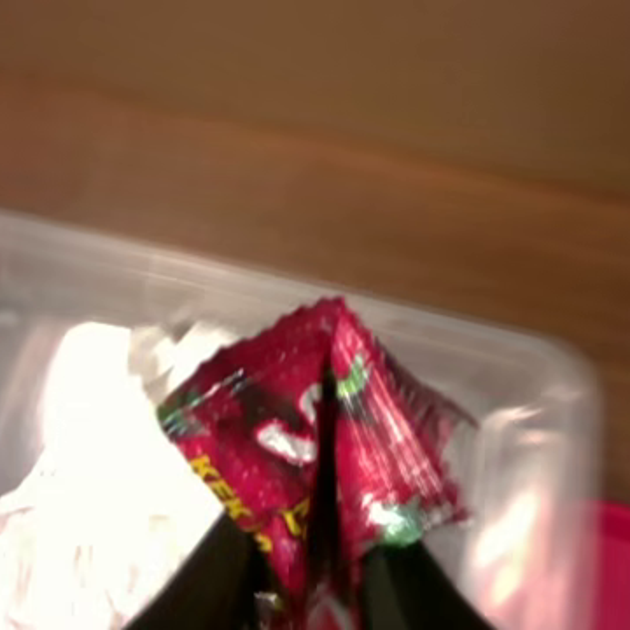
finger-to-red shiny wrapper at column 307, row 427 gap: 3.1cm
